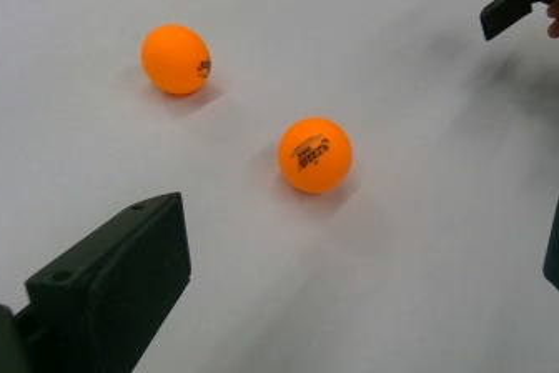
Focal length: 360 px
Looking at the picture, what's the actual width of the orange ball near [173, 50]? 3.8 cm.
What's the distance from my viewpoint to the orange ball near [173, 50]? 20.7 cm.
